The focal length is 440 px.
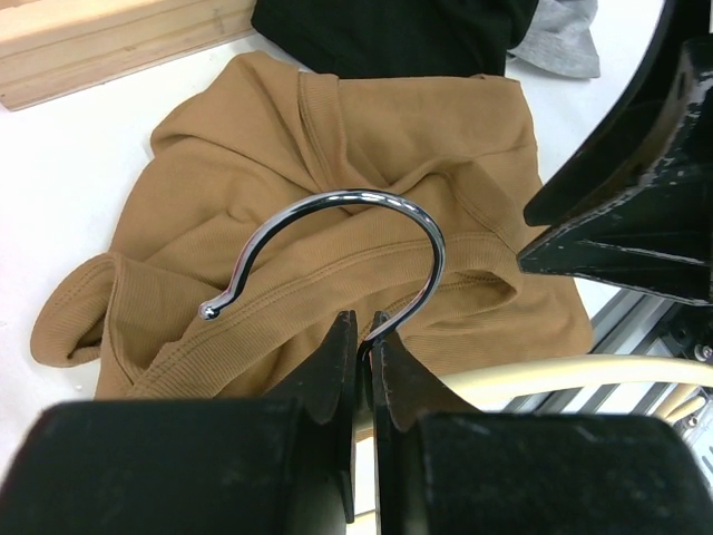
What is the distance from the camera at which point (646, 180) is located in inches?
5.49

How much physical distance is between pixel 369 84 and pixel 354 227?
0.12 m

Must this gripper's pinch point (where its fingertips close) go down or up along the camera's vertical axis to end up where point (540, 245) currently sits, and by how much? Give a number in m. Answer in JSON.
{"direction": "up", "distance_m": 0.029}

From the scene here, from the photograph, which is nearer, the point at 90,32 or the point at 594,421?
the point at 594,421

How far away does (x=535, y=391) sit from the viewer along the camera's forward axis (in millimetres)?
148

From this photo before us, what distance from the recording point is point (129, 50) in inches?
9.91

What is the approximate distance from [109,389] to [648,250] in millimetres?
232

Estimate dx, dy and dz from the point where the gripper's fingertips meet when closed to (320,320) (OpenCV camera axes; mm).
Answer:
(-23, 9, 82)

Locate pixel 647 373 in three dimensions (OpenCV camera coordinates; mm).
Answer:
(112, 41, 168)

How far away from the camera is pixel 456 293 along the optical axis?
10.82 inches

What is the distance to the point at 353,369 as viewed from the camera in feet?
0.32

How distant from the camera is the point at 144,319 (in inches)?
7.97

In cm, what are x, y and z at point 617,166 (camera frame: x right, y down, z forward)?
(11.2, -4.5, 18.9)

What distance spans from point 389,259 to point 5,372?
20.6cm

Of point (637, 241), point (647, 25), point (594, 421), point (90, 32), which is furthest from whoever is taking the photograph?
point (647, 25)

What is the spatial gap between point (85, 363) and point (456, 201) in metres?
0.23

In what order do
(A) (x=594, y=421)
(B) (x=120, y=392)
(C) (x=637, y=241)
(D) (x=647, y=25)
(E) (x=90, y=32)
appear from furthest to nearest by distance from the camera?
(D) (x=647, y=25) > (E) (x=90, y=32) > (B) (x=120, y=392) > (C) (x=637, y=241) > (A) (x=594, y=421)

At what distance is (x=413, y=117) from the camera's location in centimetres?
29.3

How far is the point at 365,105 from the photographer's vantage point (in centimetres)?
28.9

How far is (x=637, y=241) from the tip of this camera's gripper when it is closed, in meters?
0.11

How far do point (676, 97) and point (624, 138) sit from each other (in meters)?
0.06

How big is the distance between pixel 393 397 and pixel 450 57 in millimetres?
285

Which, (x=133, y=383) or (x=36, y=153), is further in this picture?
(x=36, y=153)

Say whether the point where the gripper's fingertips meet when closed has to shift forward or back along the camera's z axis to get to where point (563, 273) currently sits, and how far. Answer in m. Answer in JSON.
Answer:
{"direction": "forward", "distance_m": 0.053}

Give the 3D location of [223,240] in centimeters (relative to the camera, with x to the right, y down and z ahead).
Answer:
(-7.6, -1.5, 23.8)

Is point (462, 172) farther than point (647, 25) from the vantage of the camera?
No

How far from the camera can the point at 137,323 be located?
0.20 m
